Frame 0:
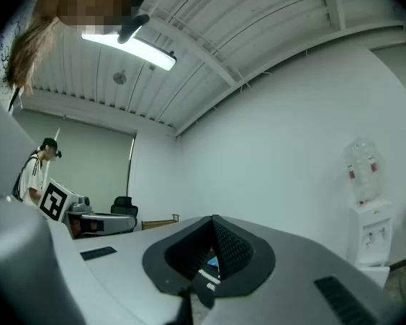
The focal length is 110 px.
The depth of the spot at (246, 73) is 127 cm.
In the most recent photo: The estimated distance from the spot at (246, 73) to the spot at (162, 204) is 277 cm.
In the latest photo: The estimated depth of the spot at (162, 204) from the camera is 212 cm.
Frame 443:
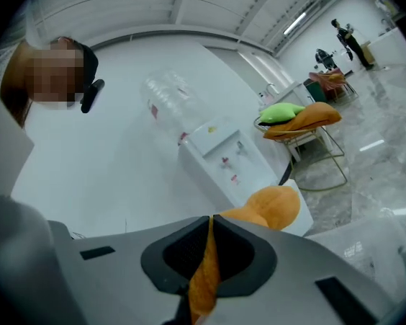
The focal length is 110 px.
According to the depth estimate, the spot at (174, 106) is 51 cm from the camera.
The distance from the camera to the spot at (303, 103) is 73 cm.
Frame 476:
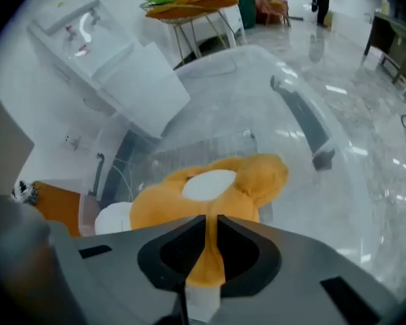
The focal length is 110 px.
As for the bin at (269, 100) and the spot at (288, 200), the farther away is the bin at (269, 100).
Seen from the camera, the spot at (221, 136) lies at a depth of 45 cm.
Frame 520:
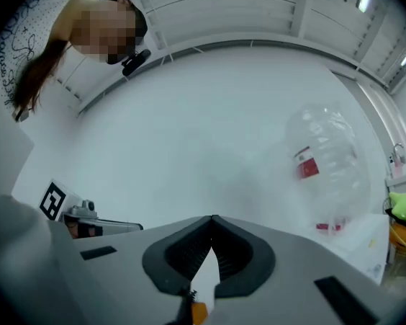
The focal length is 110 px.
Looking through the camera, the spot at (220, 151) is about 56 cm away.
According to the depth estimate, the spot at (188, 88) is 81 cm from the camera.
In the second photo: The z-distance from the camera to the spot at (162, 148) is 67 cm.
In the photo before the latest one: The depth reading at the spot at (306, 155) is 28 cm.
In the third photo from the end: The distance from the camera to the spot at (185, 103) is 50 cm.
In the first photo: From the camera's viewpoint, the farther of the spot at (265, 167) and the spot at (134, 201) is the spot at (134, 201).
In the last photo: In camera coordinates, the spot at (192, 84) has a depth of 82 cm.
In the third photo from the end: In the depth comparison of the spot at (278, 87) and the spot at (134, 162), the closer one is the spot at (134, 162).
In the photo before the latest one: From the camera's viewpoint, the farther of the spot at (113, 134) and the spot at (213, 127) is the spot at (113, 134).
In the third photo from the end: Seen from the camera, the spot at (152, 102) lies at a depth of 54 cm.
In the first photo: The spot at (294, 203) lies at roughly 82 cm from the camera.
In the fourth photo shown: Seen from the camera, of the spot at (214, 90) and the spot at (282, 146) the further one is the spot at (214, 90).
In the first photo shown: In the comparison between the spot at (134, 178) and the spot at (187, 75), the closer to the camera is the spot at (187, 75).
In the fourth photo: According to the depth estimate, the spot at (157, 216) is 53 cm from the camera.
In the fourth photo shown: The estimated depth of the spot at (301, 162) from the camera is 32 cm.
